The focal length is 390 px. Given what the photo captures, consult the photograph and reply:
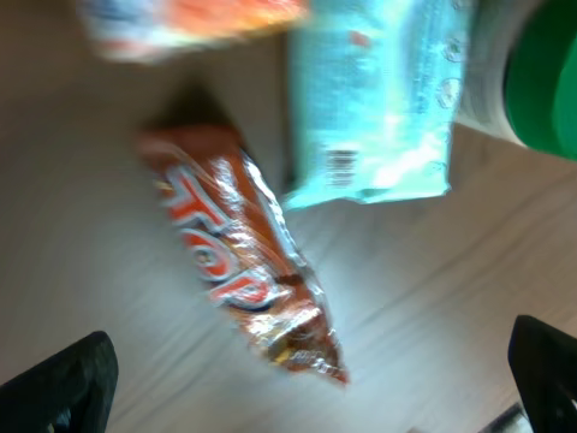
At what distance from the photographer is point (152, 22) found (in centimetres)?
13.3

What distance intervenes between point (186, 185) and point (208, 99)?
4.0 cm

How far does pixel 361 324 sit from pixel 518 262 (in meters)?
0.13

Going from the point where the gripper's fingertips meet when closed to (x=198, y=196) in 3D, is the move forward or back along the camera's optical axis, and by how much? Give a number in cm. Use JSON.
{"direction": "forward", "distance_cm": 8.4}

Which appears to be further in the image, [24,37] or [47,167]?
[47,167]

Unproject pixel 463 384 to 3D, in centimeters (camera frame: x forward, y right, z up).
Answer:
(33.1, 15.2, -14.6)

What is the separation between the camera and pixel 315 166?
17.7 cm

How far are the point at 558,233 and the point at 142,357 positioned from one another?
0.30 meters

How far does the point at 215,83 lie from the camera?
17.6 centimetres

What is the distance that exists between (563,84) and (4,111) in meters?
0.21

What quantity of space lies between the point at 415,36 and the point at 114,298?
0.19 meters

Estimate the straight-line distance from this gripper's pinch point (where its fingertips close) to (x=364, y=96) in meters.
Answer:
0.11

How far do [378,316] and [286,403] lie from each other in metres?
0.09

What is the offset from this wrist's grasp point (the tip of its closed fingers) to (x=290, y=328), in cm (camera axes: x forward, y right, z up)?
(13.1, -0.2, -3.0)

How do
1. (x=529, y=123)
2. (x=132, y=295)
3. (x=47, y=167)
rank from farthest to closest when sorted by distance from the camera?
1. (x=132, y=295)
2. (x=47, y=167)
3. (x=529, y=123)

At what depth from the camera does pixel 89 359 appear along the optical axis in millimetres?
77

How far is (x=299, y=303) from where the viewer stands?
220 mm

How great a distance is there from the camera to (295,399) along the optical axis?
278 millimetres

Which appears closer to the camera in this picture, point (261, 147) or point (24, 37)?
point (24, 37)

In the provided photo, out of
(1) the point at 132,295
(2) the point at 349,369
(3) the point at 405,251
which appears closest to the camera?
(1) the point at 132,295

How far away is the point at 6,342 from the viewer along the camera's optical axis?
0.20m

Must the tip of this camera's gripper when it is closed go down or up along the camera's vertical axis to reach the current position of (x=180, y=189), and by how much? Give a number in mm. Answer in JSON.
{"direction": "up", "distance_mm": 47}

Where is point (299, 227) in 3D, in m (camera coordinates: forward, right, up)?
(0.219, 0.007, -0.006)

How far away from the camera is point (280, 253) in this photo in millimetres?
206

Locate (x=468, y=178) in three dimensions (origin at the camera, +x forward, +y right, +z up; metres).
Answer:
(0.237, 0.112, 0.024)

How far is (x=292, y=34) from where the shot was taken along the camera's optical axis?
161 millimetres

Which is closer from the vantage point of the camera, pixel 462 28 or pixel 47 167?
pixel 462 28
